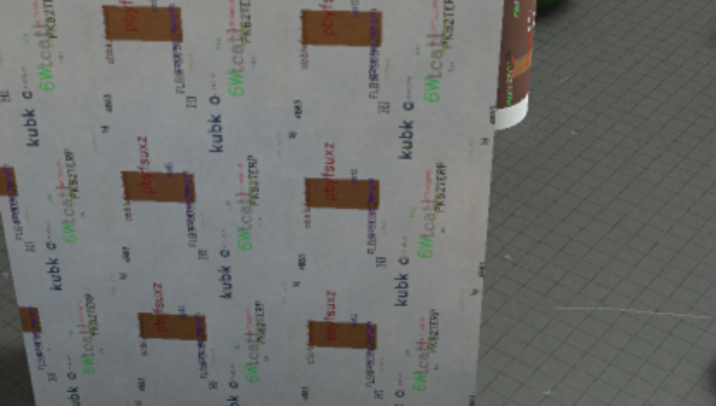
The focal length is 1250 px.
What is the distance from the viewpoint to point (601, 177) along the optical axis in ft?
2.417

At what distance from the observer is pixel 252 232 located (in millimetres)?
506

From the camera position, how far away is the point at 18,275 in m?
0.527

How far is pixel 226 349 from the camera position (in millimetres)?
544

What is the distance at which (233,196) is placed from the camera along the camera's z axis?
19.54 inches

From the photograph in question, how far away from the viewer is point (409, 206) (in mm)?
495

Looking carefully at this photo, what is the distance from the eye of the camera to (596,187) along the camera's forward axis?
0.728 metres
